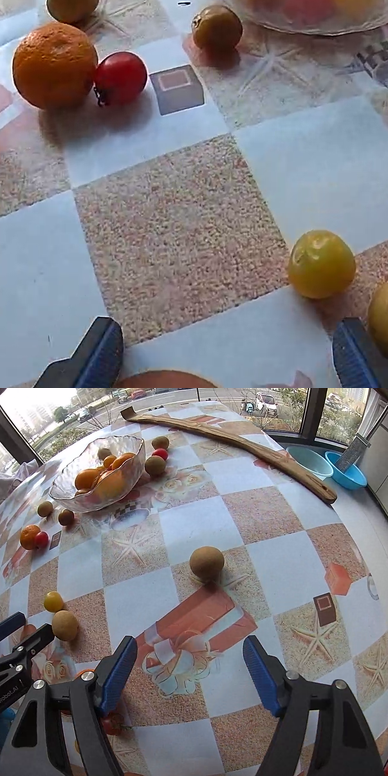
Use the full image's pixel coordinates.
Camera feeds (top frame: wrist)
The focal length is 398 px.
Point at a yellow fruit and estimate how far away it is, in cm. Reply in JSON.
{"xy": [321, 264], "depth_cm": 11.8}
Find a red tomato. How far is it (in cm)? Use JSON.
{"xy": [120, 78], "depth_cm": 14.6}
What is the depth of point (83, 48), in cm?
14.1
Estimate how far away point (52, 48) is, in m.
0.13
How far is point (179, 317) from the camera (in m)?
0.13
